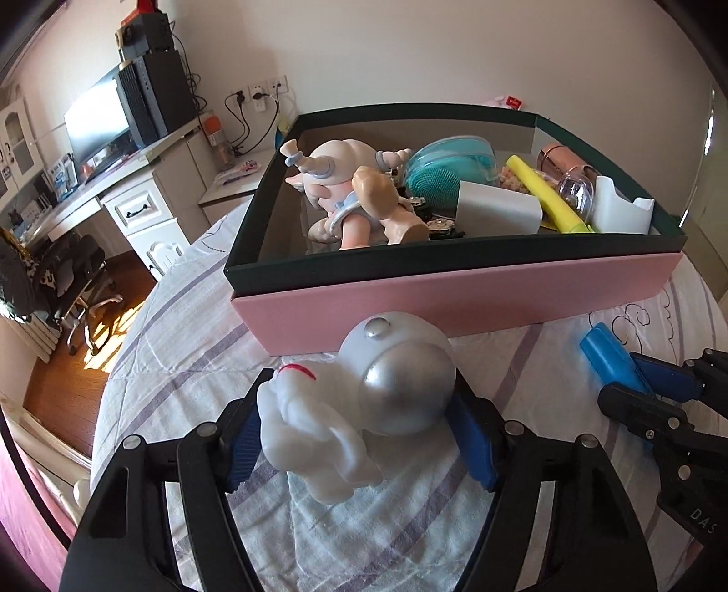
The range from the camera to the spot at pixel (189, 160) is 32.7 inches.
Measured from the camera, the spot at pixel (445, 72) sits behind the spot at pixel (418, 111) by 24.8 inches.
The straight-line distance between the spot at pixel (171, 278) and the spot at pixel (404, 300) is 7.1 inches.
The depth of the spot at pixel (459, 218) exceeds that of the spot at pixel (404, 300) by 1.6 inches.
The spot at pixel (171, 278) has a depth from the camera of 7.2 inches.
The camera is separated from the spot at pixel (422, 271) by 3.8 inches.
